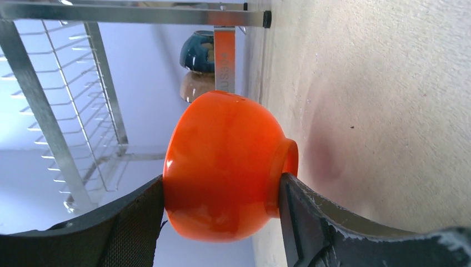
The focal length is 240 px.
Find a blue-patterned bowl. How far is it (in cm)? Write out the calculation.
Position in the image: (196, 54)
Edges: (197, 31), (197, 71)
Apparent span = 71 - 31 = 40 px
Real span: about 8.3 cm
Depth = focal length * real span / apparent span = 240 * 8.3 / 40 = 49.8 cm
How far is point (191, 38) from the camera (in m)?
0.50
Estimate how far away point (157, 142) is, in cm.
89.3
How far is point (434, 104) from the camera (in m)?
0.09
